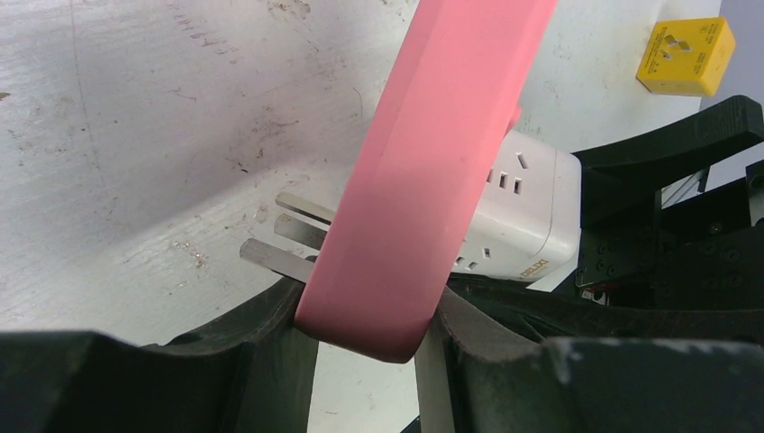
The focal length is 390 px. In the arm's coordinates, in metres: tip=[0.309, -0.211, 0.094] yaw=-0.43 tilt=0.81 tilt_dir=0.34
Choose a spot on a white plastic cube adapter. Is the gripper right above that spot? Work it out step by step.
White plastic cube adapter: pixel (523, 234)
Spot straight below the gripper: (277, 207)
Offset right in the image ≈ 0.048 m
Offset up in the image ≈ 0.012 m, ignoring height (the point only appears below the landing spot because of the viewpoint)
Image right, in the arm's axes = (cos(yaw), sin(yaw)) = (cos(-0.43), sin(-0.43)) = (0.909, -0.417)
Image up, in the arm's axes = (-sin(yaw), cos(yaw)) = (0.417, 0.909)
Move = offset right × image right + offset up × image up = 0.048 × (0.909, -0.417) + 0.012 × (0.417, 0.909) = (0.049, -0.009) m
Goal = tip + move = (0.309, -0.211) + (0.049, -0.009) = (0.358, -0.220) m
Length of the move = √(0.049² + (-0.009)²) = 0.050 m
Lined up (within 0.02 m)? 0.050 ≥ 0.02, so no
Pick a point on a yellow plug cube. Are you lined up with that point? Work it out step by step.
Yellow plug cube: pixel (691, 47)
Spot straight below the gripper: (277, 207)
Offset right in the image ≈ 0.420 m
Offset up in the image ≈ 0.098 m
Image right, in the arm's axes = (cos(yaw), sin(yaw)) = (cos(-0.43), sin(-0.43)) = (0.909, -0.417)
Image up, in the arm's axes = (-sin(yaw), cos(yaw)) = (0.417, 0.909)
Move = offset right × image right + offset up × image up = 0.420 × (0.909, -0.417) + 0.098 × (0.417, 0.909) = (0.423, -0.086) m
Goal = tip + move = (0.309, -0.211) + (0.423, -0.086) = (0.732, -0.297) m
Length of the move = √(0.423² + (-0.086)²) = 0.432 m
Lined up (within 0.02 m)? 0.432 ≥ 0.02, so no
